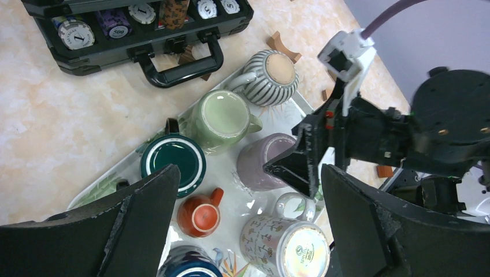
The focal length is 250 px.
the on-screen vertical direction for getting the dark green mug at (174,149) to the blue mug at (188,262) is down
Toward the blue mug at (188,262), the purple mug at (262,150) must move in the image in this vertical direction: down.
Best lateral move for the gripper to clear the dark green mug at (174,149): right.
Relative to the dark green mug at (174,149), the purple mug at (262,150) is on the right in the image.
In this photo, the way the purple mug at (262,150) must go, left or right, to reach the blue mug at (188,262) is left.
